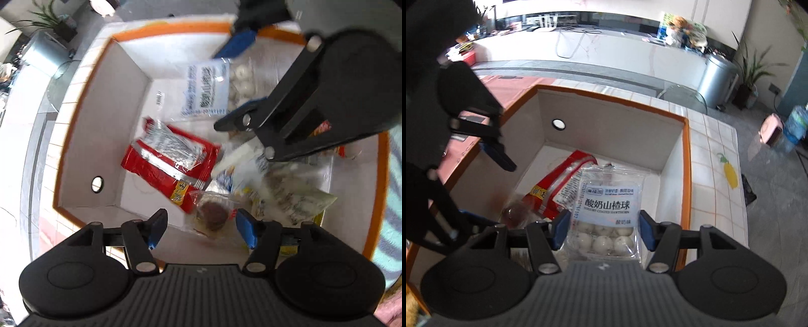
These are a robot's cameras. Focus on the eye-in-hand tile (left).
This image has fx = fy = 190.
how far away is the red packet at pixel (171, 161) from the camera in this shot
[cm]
21.5 cm
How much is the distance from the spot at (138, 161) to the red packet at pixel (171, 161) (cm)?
4.7 cm
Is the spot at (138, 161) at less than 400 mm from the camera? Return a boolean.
true
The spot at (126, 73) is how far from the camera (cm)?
21.8 cm
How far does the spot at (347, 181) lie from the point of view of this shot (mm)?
141 mm
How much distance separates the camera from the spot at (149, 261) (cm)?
6.4 cm
